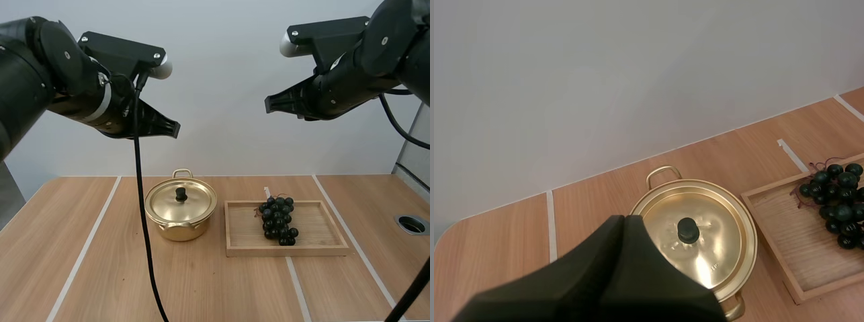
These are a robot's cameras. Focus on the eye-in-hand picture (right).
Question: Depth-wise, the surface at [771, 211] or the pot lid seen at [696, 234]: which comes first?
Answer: The pot lid seen at [696, 234]

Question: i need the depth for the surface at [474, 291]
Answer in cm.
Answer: 41.0 centimeters

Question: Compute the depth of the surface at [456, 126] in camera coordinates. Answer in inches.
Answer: 13.9 inches

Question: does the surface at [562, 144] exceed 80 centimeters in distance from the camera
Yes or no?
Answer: No

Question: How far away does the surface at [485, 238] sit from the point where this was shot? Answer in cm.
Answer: 46.6 centimeters

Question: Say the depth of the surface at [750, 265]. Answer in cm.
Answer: 30.1 centimeters

